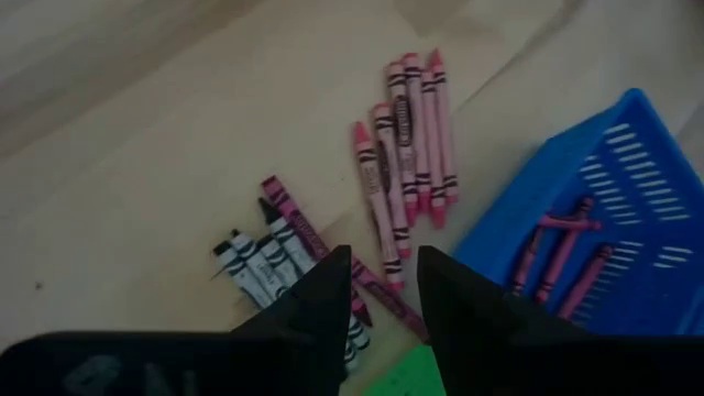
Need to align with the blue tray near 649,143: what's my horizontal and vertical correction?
15.5 cm to the right and 1.9 cm up, then it's aligned.
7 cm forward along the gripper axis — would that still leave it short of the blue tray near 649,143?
yes
